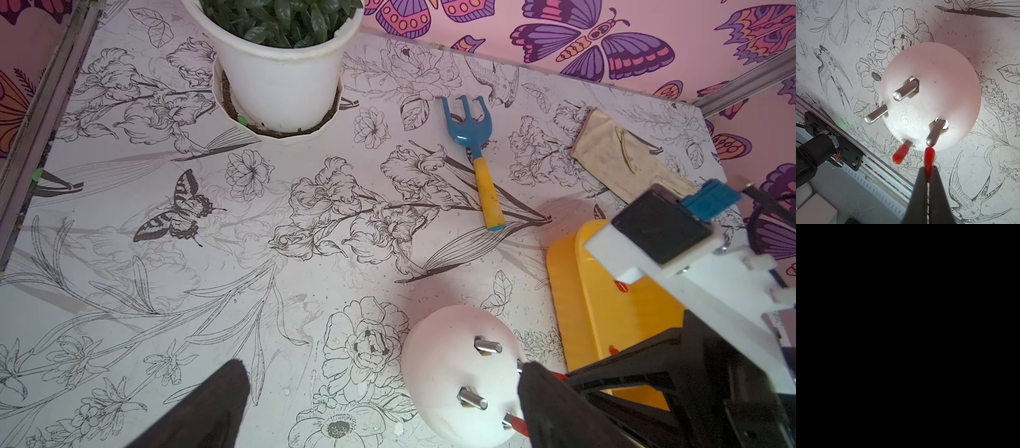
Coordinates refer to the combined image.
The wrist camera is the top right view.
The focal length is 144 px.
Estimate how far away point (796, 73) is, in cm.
36.9
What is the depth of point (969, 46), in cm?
19.9
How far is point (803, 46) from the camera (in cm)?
32.6
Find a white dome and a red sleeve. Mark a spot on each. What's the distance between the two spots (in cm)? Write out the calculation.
White dome: at (932, 72), depth: about 12.3 cm
Red sleeve: at (901, 154), depth: about 12.8 cm
Offset in the image plane: about 7.2 cm
Depth offset = 12.8 - 12.3 = 0.5 cm
Straight-line distance = sqrt(offset in the image plane^2 + depth offset^2) = sqrt(7.2^2 + 0.5^2) = 7.2 cm
